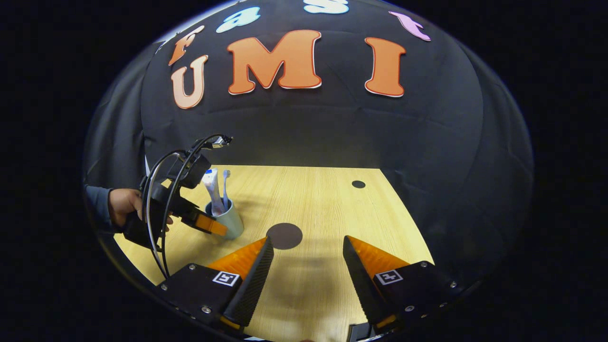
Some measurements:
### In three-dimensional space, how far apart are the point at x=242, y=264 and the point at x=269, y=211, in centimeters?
34.5 centimeters.

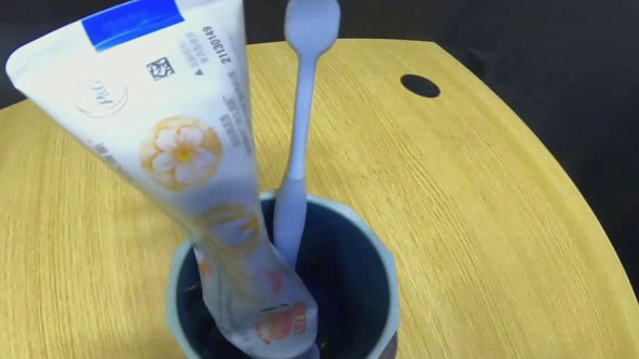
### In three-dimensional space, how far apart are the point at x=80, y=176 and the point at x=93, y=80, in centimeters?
26.8 centimeters.

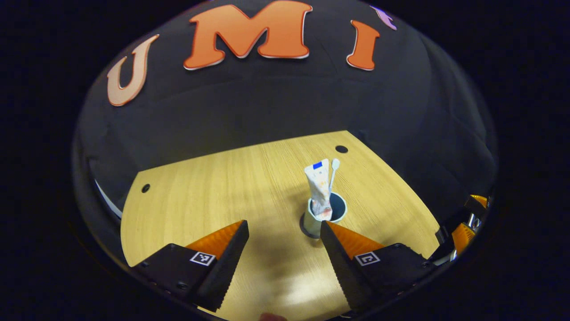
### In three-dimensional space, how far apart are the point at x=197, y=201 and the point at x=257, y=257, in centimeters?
28.3 centimeters.

